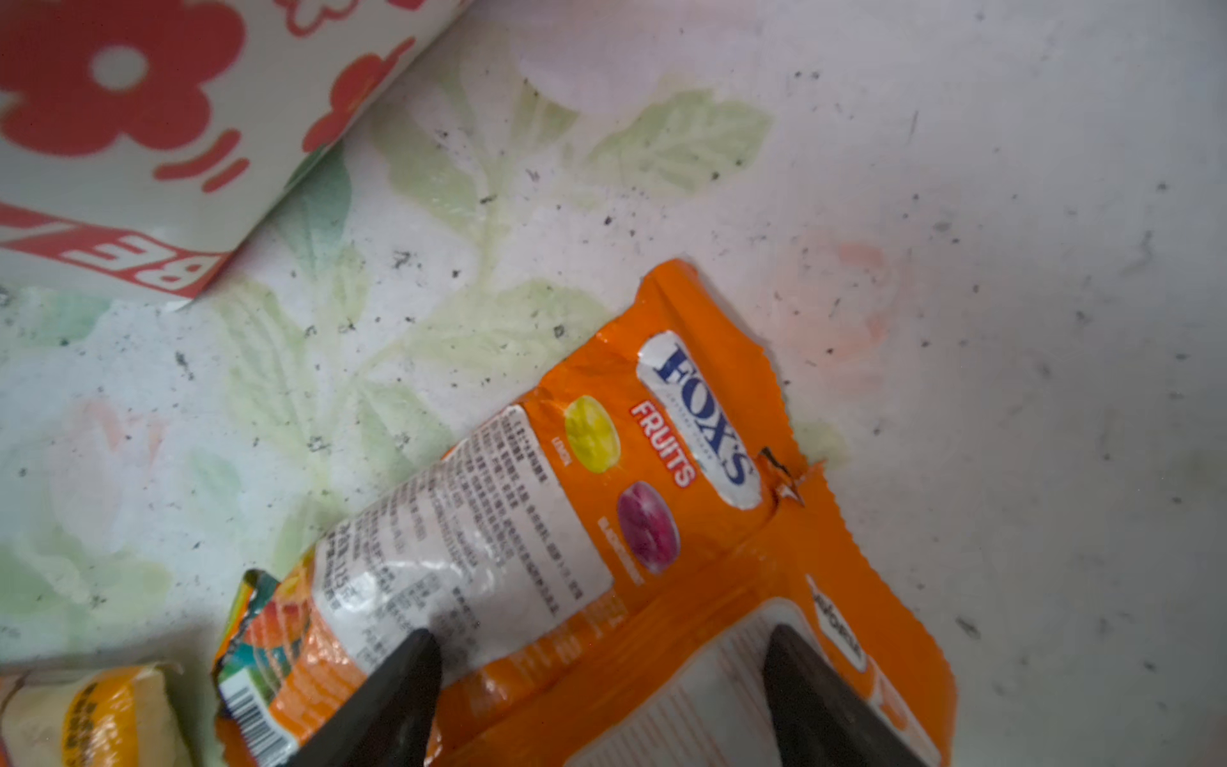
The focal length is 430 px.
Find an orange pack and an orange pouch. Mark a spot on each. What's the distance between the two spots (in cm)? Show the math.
Orange pack: pixel (662, 698), depth ≈ 8.4 cm
Orange pouch: pixel (611, 483), depth ≈ 9.5 cm
Gap in the image plane ≈ 3.9 cm
Depth gap = 9.5 - 8.4 = 1.1 cm
Total distance = √(gap in the image plane² + depth gap²) = √(3.9² + 1.1²) = 4.1 cm
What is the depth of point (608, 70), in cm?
12.8
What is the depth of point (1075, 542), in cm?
11.7
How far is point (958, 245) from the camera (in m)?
0.12
